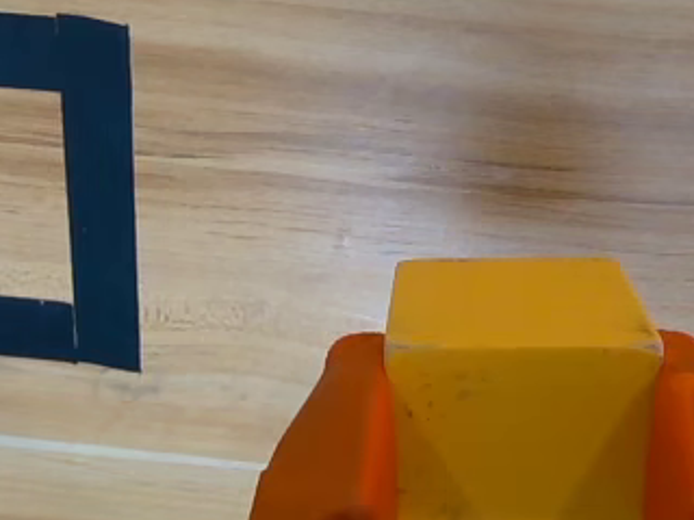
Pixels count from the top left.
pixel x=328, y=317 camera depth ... 25.6 cm
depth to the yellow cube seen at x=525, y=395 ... 12.6 cm
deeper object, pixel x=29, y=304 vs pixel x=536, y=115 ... pixel x=29, y=304
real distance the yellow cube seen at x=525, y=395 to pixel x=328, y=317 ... 13.4 cm
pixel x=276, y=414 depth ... 26.9 cm
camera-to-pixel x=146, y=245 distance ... 26.1 cm
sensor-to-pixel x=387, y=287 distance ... 25.0 cm
